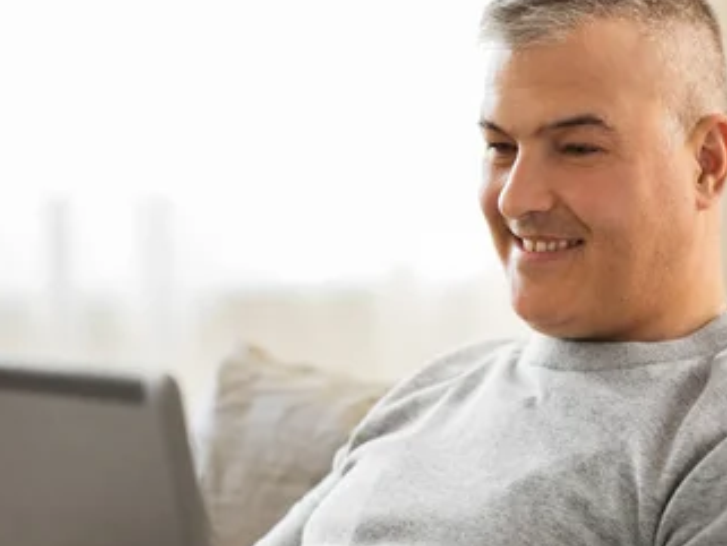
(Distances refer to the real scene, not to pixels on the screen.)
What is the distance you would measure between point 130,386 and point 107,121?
2.26 metres

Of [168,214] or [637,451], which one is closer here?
[637,451]

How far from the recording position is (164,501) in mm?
1333

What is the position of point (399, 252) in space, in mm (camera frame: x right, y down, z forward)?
(59, -33, 3706)

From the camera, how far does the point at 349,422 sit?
2.28 metres

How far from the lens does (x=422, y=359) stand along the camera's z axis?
3.73 m

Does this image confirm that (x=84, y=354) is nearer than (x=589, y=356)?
No

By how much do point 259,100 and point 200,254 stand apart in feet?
0.87

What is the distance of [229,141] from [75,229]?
0.29m

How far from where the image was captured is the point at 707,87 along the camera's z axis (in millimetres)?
1844

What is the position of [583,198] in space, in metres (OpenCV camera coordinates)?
(0.17, -0.06, 1.81)

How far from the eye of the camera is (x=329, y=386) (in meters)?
2.36

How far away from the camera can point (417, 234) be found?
12.2 ft

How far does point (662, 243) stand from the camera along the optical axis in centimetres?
182

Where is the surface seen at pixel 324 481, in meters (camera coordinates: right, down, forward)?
(-0.04, 0.19, 2.07)

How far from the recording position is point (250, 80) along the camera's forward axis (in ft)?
11.9

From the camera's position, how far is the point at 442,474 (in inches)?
72.9

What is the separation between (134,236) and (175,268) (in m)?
0.08

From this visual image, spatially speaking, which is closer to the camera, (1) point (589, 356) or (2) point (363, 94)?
(1) point (589, 356)

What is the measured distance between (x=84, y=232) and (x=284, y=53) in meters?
0.43

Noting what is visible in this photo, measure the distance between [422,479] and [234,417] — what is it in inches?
21.0
